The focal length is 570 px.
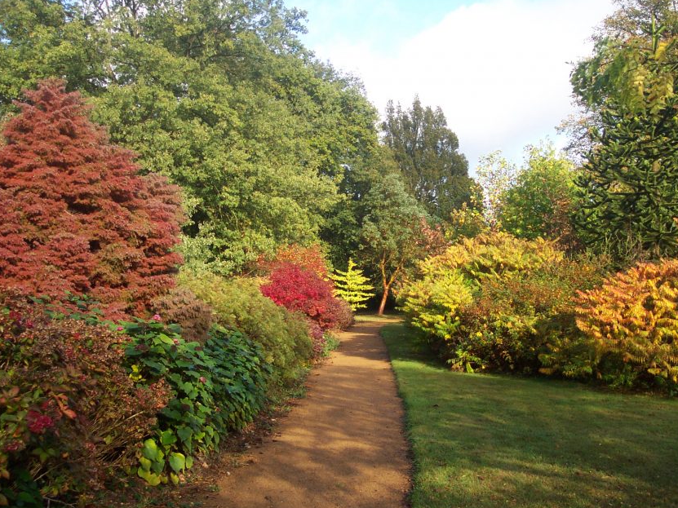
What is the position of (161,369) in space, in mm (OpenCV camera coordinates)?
(-1577, 1026, 5131)

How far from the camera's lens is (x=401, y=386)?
1057 cm

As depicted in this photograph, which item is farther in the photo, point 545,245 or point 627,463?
point 545,245

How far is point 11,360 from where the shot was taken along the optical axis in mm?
3896

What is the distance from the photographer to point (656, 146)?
43.4 feet

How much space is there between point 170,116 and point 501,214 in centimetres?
1463

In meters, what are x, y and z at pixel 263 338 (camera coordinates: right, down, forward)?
(-1.21, 1.36, 9.27)

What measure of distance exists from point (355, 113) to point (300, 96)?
213 inches

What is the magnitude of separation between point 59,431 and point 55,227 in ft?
19.9

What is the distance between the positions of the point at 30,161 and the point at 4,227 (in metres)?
1.16

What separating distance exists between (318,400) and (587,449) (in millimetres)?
4390

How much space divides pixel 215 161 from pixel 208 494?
52.2 ft

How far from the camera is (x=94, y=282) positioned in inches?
370

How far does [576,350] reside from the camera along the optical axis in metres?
10.9

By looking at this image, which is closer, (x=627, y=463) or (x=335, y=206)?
(x=627, y=463)

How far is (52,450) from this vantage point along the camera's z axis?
3459 millimetres

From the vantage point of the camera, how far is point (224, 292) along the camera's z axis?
1158cm

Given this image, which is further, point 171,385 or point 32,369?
point 171,385

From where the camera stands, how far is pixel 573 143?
1122 inches

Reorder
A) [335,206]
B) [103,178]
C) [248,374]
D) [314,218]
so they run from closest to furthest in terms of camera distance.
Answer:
[248,374] → [103,178] → [314,218] → [335,206]

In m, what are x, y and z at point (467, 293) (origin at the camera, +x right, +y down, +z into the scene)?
(2.90, 0.90, 12.91)

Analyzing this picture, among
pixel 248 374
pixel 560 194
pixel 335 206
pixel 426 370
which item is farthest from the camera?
pixel 335 206

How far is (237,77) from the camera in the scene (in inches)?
985
